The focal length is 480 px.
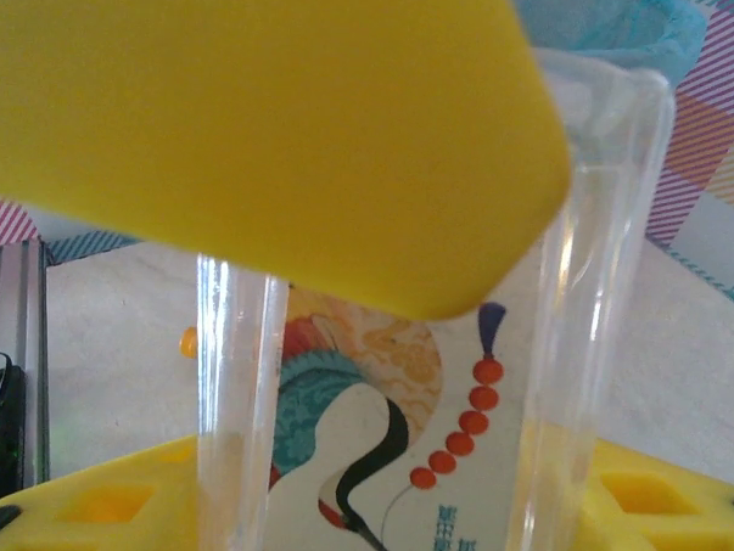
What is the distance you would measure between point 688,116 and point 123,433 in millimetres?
691

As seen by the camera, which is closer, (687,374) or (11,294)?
(687,374)

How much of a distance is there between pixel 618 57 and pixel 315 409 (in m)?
0.339

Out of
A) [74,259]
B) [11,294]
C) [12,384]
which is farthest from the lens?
[74,259]

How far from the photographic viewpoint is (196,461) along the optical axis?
0.076 metres

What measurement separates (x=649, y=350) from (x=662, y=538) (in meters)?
0.509

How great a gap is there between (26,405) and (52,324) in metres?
0.100

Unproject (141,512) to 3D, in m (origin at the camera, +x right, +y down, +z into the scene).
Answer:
(-0.030, 0.031, 0.062)

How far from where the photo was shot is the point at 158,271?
0.568 metres

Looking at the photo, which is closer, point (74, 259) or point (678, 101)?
point (678, 101)

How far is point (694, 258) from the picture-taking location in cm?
60.1

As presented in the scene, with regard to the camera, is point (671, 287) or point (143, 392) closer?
point (143, 392)

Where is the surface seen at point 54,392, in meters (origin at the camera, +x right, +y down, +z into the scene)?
(-0.298, 0.112, 0.450)

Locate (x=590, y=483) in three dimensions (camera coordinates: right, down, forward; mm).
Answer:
(32, 30, 68)

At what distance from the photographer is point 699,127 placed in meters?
0.550

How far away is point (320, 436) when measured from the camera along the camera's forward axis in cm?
6.8

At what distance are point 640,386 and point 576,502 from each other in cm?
46.7

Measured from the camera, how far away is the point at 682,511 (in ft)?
0.218

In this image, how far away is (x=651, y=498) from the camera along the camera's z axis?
0.233ft

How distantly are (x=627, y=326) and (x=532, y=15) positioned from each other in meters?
0.348

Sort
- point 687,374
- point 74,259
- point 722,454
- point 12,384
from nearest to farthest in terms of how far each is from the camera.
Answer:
point 722,454 → point 12,384 → point 687,374 → point 74,259

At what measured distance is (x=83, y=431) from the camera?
42.2 centimetres

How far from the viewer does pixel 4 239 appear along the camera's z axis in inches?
23.38
